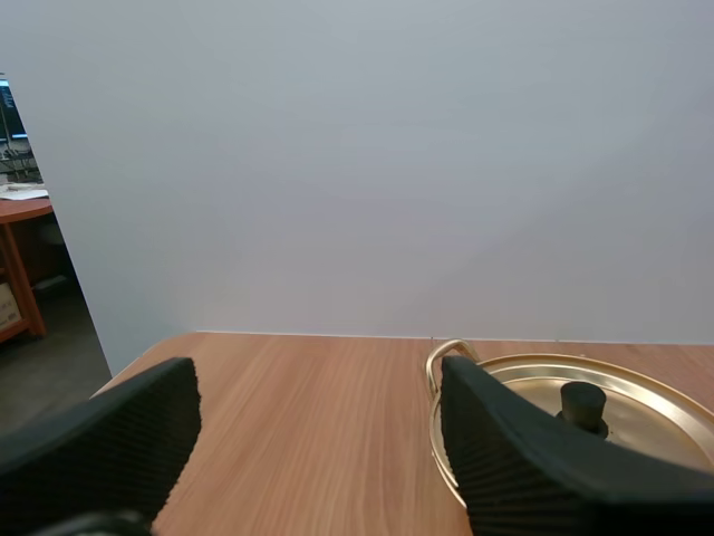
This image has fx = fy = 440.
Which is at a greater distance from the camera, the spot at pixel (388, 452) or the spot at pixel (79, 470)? spot at pixel (388, 452)
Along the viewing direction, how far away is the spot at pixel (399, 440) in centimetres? 35.2
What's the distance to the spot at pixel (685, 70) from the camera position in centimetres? 37.6
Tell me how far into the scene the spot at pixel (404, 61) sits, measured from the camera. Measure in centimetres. 40.4
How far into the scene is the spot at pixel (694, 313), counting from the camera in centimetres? 44.9
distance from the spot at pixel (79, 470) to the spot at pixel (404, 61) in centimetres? 41.0
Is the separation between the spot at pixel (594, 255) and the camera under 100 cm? yes
